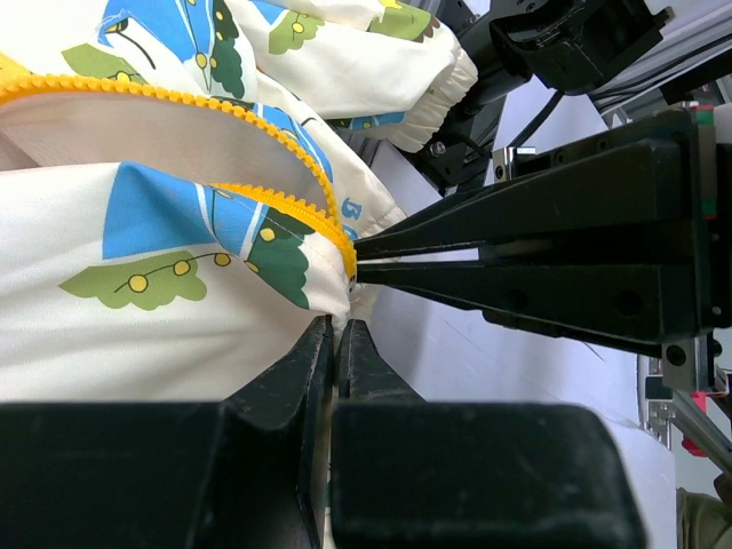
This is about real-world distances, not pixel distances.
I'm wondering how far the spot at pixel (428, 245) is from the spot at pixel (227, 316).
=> 76 mm
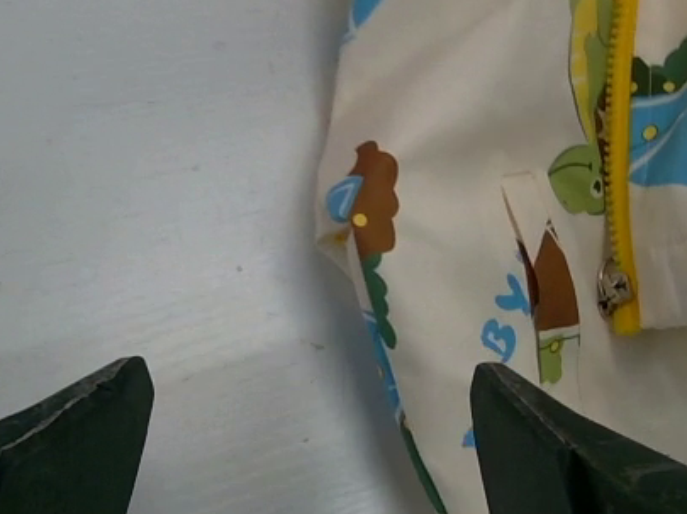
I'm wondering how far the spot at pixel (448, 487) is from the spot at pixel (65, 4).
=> 189 mm
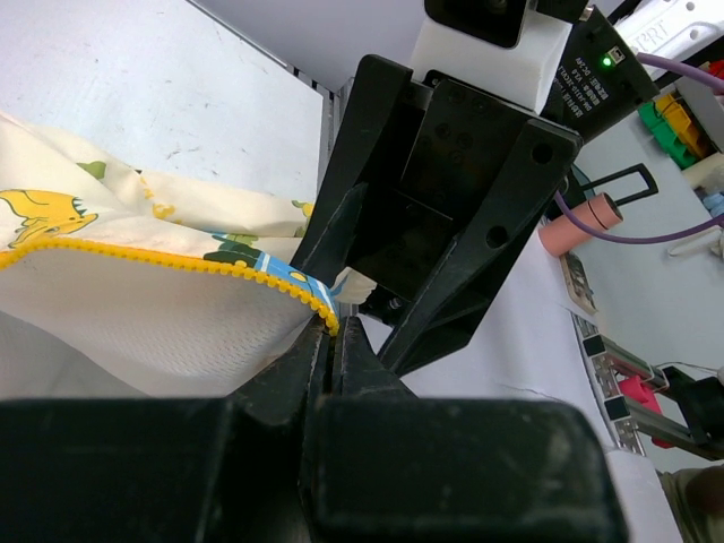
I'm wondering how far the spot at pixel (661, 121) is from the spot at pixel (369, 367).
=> 3072 mm
